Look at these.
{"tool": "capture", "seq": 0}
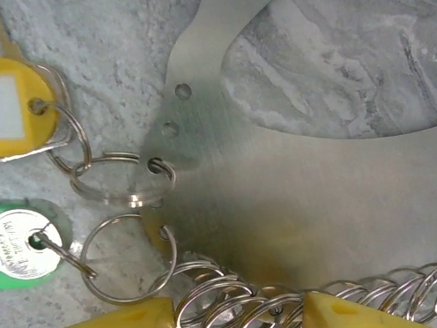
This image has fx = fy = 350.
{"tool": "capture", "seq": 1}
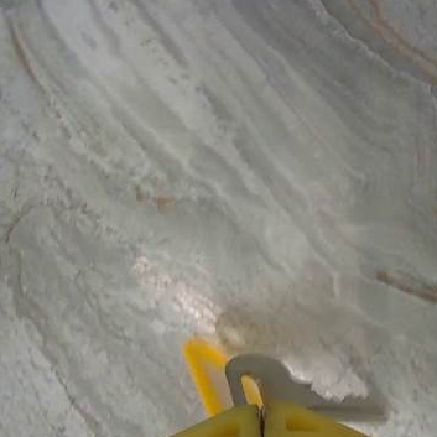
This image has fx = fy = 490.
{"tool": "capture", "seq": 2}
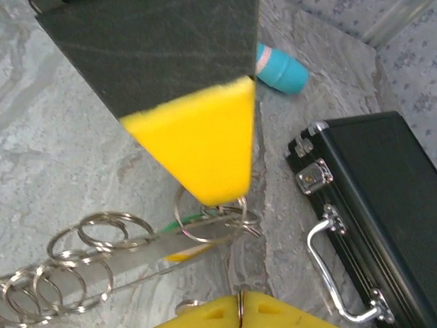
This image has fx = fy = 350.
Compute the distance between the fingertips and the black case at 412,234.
12.6 inches
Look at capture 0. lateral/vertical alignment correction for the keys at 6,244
left: 2.3 inches, up: 0.8 inches
